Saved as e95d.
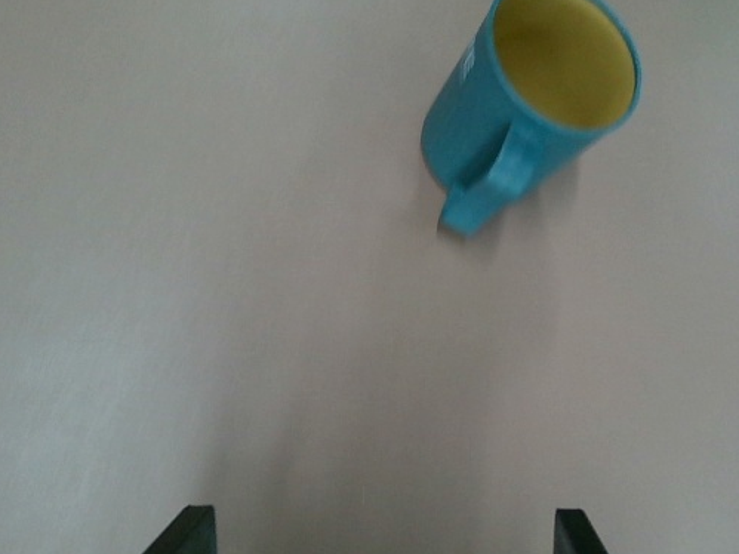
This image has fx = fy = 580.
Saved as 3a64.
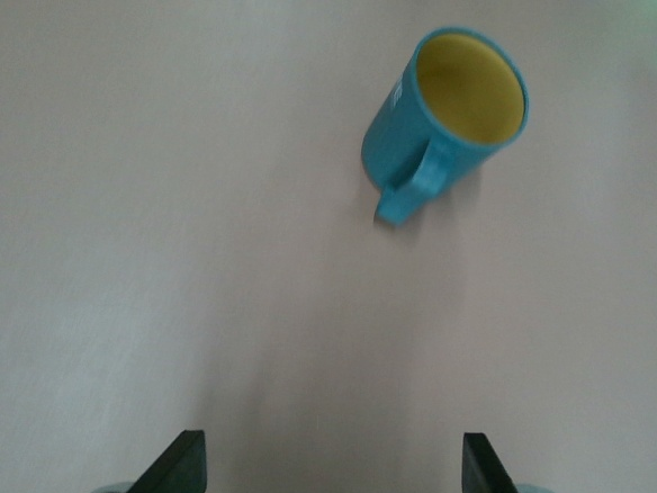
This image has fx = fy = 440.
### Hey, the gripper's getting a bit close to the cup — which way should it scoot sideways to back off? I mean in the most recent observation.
left

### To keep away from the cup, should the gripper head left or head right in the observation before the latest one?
left

